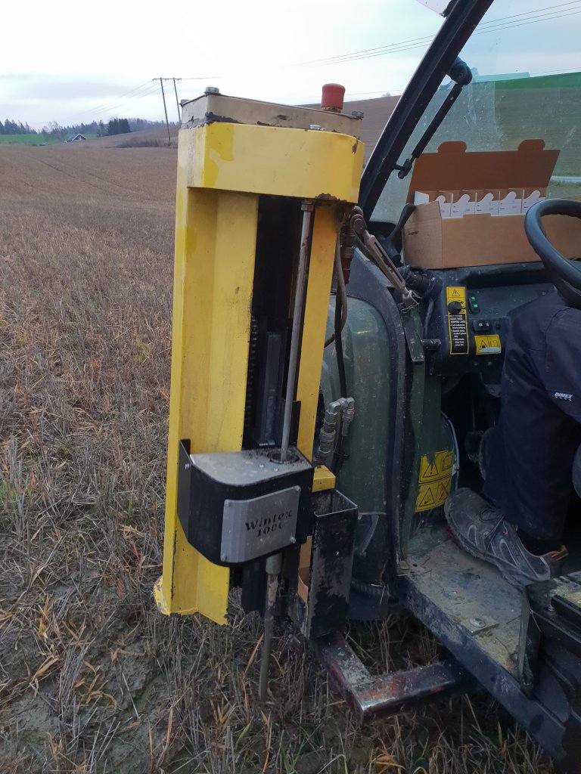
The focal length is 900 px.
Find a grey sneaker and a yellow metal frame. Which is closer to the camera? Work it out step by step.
Grey sneaker: at (496, 540), depth ≈ 199.0 cm
Yellow metal frame: at (228, 304), depth ≈ 159.7 cm
Compare the depths: 159.7 < 199.0
Closer to the camera: yellow metal frame
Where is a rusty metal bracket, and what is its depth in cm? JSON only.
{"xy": [387, 684], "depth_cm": 174.7}
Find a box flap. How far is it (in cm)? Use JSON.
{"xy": [483, 168], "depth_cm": 206.8}
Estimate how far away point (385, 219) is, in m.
2.32
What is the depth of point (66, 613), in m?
2.18
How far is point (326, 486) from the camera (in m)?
1.75
